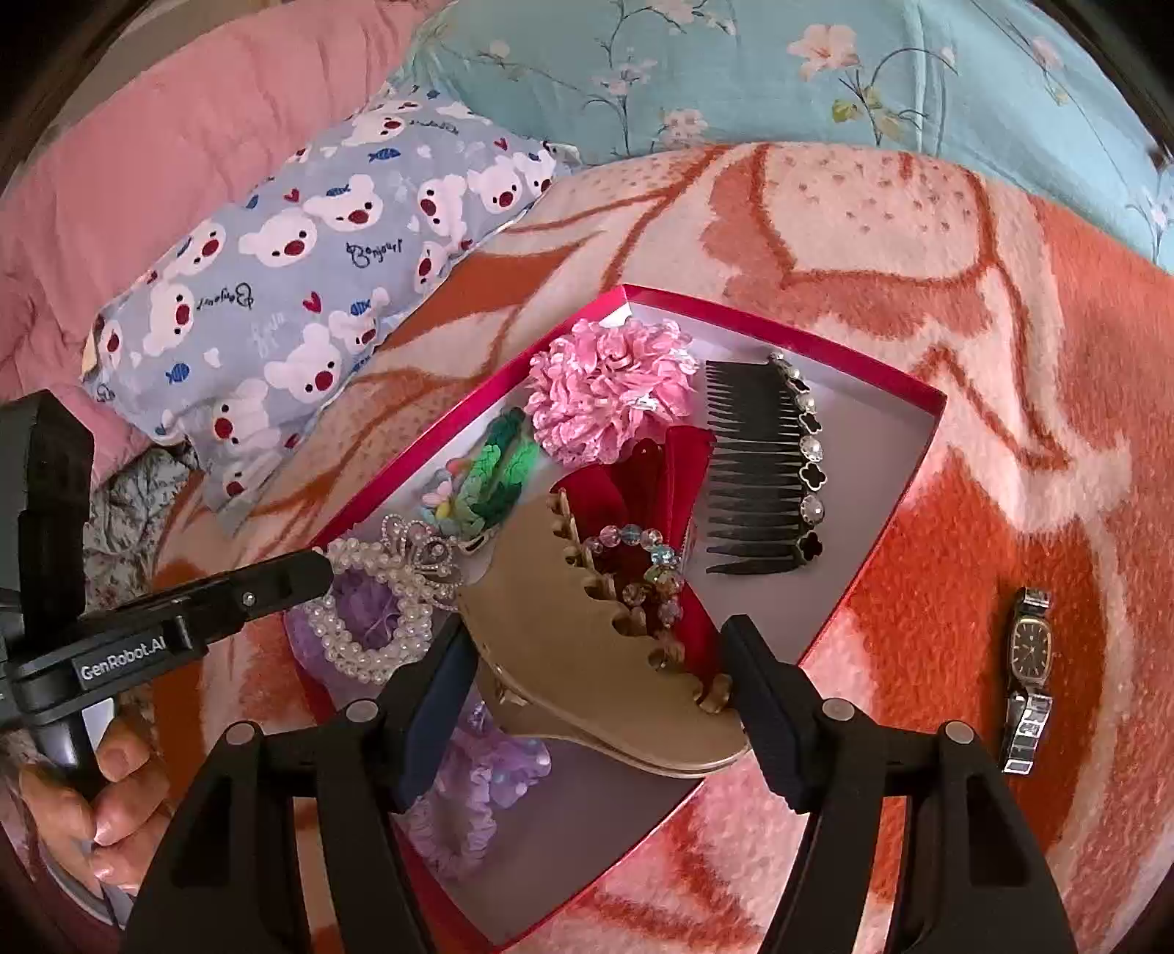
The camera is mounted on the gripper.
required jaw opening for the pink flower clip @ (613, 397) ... 7.9 cm
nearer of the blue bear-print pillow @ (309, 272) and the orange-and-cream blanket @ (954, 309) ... The orange-and-cream blanket
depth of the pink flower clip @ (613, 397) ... 20.1 cm
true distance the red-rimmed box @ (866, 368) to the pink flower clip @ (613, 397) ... 12.4 cm
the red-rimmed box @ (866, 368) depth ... 18.2 cm
